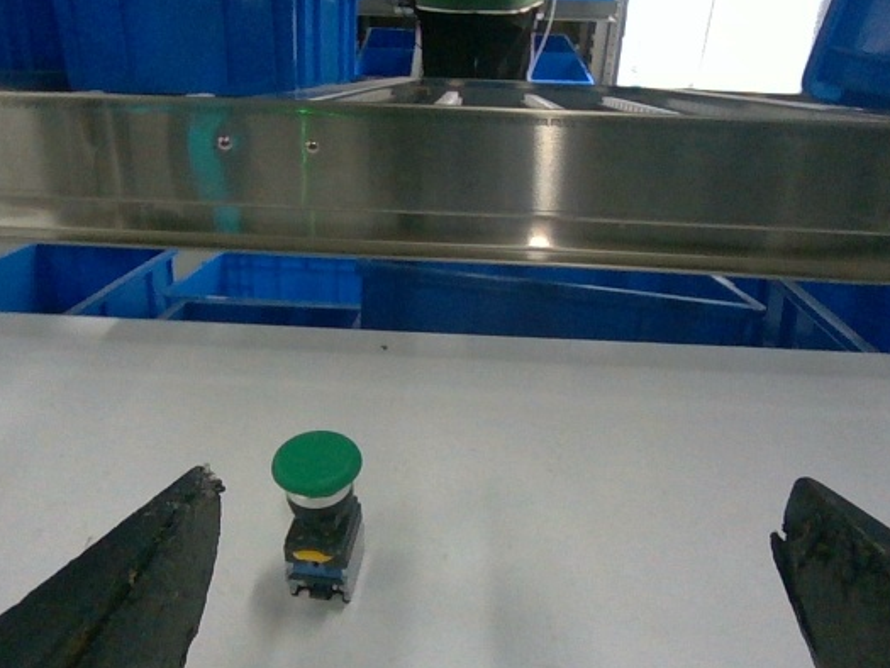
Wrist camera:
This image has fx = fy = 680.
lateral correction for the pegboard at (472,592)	no pegboard in view
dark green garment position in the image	no dark green garment visible
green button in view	true
